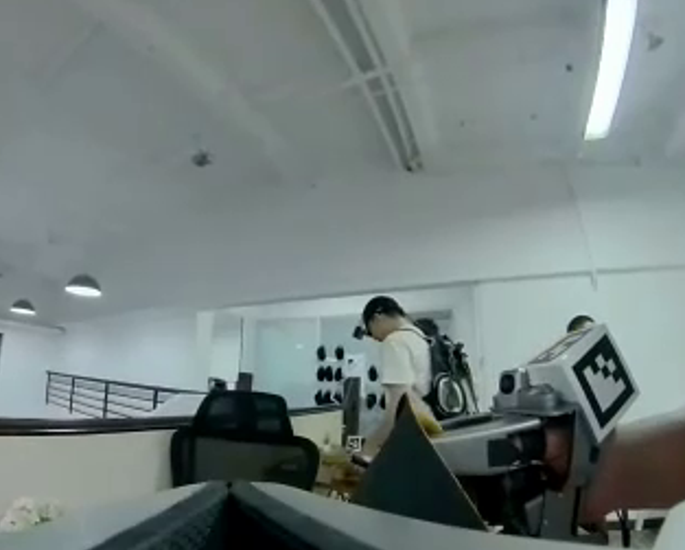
the surface at [95, 112] or the surface at [342, 310] in front:
the surface at [95, 112]
the surface at [119, 36] or the surface at [478, 147] in front:
the surface at [119, 36]
the surface at [370, 250] or the surface at [31, 257] in front:
the surface at [370, 250]
